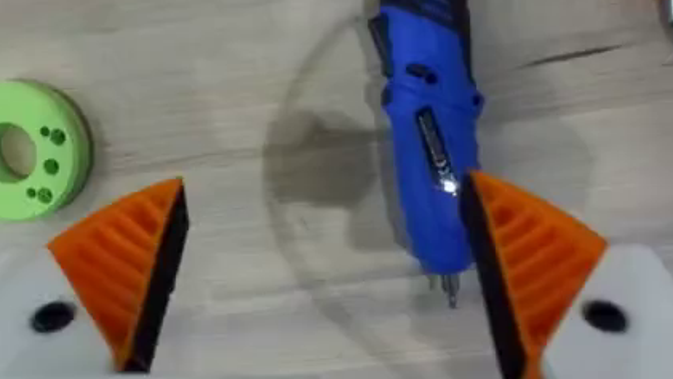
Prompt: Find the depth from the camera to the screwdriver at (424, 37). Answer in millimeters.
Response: 314

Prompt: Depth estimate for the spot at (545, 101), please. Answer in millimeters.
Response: 355

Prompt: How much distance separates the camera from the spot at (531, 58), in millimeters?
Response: 351

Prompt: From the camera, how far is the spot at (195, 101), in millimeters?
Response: 364

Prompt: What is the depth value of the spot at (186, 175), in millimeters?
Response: 373

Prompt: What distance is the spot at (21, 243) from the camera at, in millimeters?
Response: 386

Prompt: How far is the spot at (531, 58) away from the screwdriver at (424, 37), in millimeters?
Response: 78

